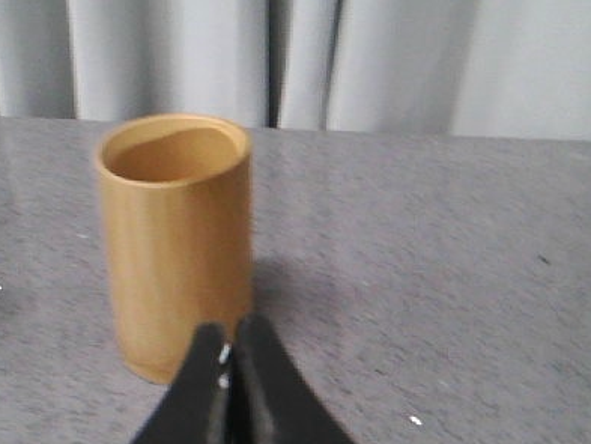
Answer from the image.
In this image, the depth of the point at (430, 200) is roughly 22.8 inches.
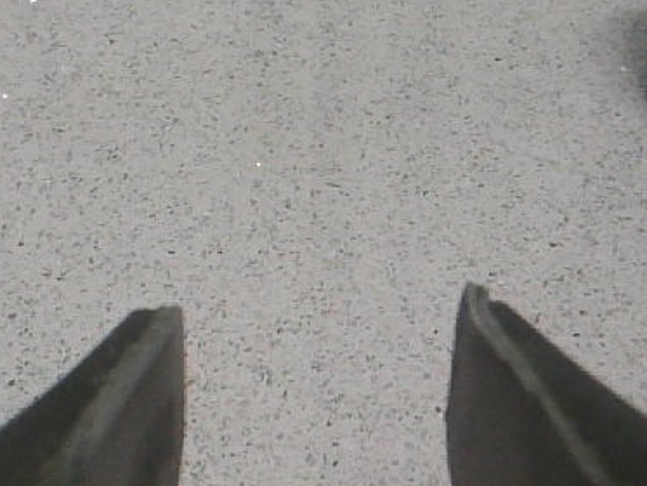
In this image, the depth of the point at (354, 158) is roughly 15.6 inches.
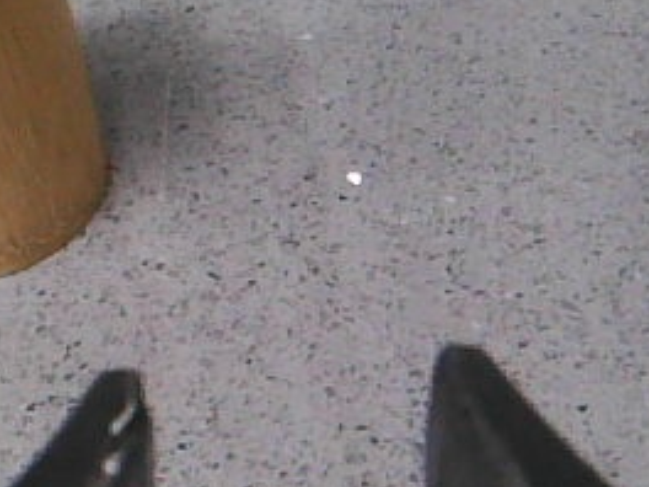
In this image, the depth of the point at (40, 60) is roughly 12.6 inches.
